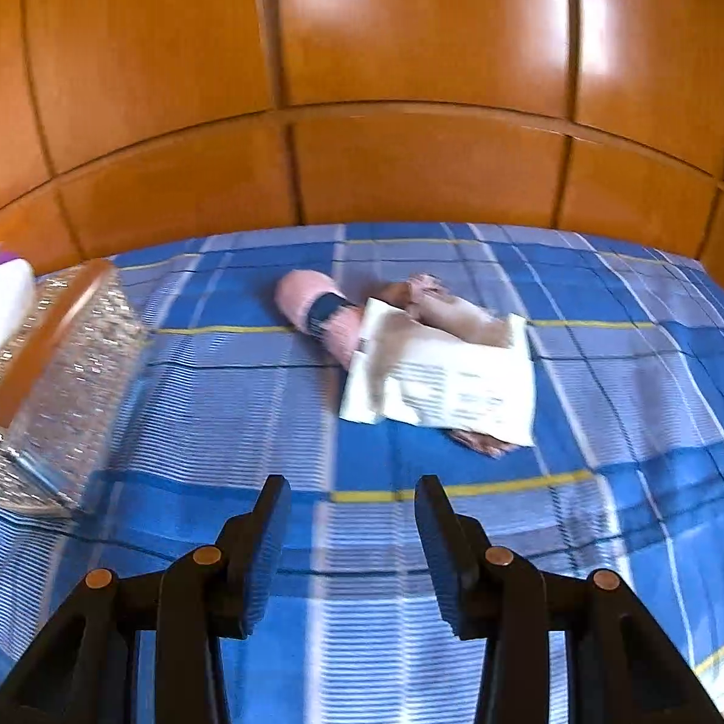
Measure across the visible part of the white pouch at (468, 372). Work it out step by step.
Physical size ≈ 12.0 cm
Endpoints: (352, 356), (534, 382)
Size in the image = √((534 − 352)² + (382 − 356)²) = 184 px
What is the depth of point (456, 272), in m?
0.367
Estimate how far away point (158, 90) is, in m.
0.321
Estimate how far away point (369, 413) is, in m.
0.238
